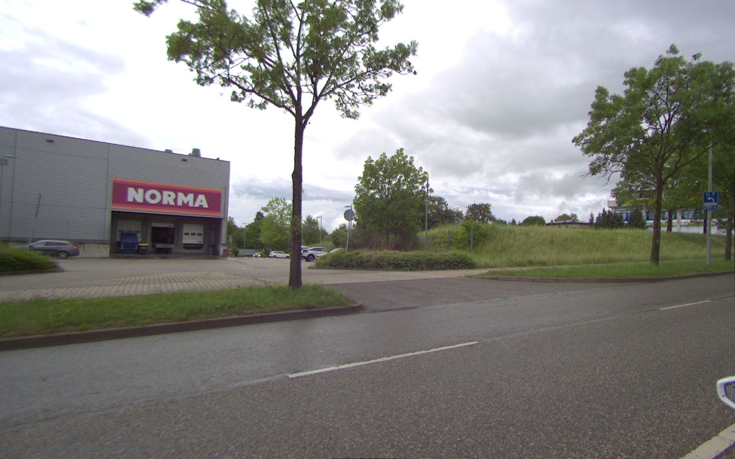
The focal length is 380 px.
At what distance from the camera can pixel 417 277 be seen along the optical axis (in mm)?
12556

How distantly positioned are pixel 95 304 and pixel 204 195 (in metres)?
46.1

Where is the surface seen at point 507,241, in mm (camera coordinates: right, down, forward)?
(9178, 602, 25263)

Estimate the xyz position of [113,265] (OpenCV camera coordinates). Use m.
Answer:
(-12.59, 1.57, 18.44)

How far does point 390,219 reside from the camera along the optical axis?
952 inches

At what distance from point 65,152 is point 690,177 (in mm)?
58164

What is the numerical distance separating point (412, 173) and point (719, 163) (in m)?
20.5

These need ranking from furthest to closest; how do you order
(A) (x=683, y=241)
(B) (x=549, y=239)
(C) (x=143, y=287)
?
(A) (x=683, y=241)
(B) (x=549, y=239)
(C) (x=143, y=287)

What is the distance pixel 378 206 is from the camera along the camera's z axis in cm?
2191

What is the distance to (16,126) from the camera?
39346 mm

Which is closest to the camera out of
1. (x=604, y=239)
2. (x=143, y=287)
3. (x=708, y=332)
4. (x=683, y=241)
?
(x=708, y=332)

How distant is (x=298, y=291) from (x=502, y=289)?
6.23 m

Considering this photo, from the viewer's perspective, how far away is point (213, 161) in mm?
50463

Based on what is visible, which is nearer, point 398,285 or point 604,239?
point 398,285

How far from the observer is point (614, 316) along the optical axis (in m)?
7.40

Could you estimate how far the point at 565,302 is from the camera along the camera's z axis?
9.17m

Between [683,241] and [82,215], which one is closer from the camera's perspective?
[683,241]

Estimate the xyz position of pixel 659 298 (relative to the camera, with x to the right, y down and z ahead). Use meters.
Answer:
(7.47, 1.66, 9.75)

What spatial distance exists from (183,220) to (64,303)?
5134 centimetres

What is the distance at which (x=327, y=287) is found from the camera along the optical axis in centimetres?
928

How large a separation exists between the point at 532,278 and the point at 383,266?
19.3 ft

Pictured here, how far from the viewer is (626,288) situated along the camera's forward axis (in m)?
11.9

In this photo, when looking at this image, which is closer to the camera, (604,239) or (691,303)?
(691,303)
